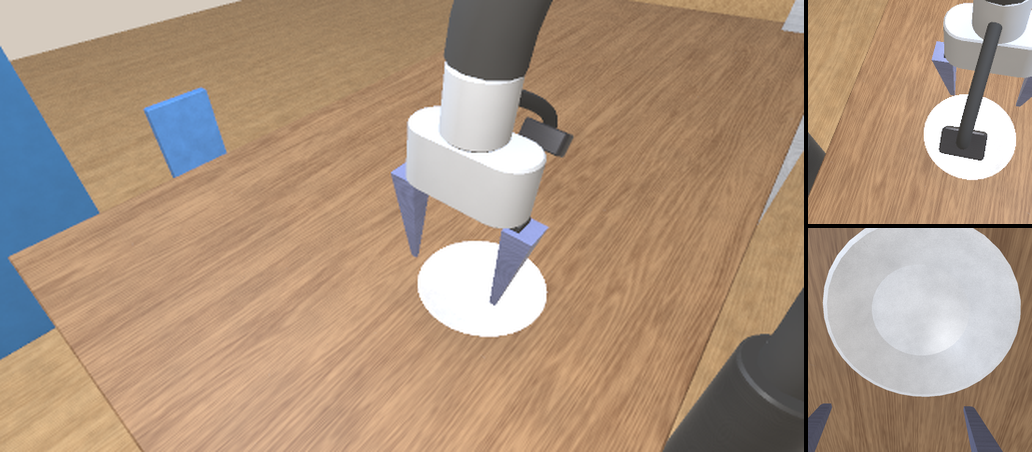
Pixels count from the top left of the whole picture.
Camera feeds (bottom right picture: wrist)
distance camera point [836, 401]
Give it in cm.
23.5 cm

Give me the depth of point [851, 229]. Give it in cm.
14.7 cm

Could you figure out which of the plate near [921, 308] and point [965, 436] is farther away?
point [965, 436]

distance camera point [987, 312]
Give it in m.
0.159 m

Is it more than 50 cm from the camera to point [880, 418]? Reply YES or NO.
NO

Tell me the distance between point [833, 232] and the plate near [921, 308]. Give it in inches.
3.3 in

